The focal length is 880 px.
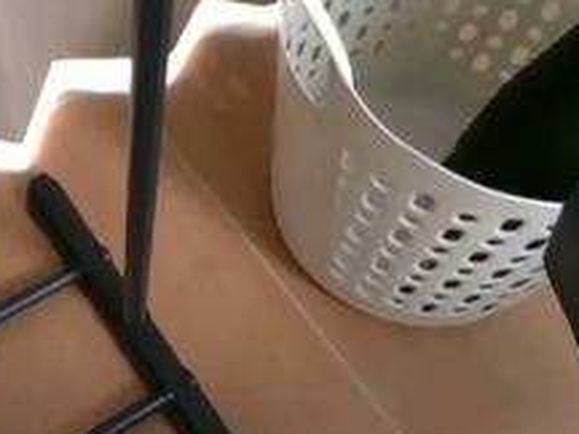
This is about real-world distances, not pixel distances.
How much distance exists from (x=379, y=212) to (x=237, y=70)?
42.4 centimetres

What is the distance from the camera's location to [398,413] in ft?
2.98

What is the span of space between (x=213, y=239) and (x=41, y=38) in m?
0.29

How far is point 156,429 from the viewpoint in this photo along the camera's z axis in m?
0.85

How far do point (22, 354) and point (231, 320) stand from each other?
22.2 centimetres

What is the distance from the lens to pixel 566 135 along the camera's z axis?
2.335 ft

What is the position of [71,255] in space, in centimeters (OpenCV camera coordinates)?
(-23.4, 4.1, 91.0)

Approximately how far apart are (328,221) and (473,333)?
246mm

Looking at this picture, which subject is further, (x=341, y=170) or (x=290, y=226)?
(x=290, y=226)

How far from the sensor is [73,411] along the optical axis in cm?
84.2

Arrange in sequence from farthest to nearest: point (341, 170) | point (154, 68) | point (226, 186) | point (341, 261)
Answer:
1. point (226, 186)
2. point (341, 261)
3. point (341, 170)
4. point (154, 68)

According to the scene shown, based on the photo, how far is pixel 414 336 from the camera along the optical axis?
95.7 centimetres

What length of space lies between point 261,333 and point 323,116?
304 mm

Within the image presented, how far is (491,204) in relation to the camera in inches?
26.77

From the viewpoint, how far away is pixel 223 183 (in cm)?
101.8

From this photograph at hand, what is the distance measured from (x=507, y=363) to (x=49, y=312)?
489 millimetres

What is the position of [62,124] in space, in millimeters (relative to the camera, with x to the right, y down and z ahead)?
(-271, -111, 1026)

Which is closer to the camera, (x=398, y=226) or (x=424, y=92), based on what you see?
(x=398, y=226)

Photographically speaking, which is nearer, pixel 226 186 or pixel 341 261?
pixel 341 261

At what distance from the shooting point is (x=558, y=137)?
0.72 meters

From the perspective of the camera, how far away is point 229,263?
96.3 cm

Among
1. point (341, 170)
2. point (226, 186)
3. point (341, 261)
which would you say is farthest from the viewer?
point (226, 186)

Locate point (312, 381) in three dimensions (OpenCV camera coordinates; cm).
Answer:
(2.1, 17.0, 90.8)
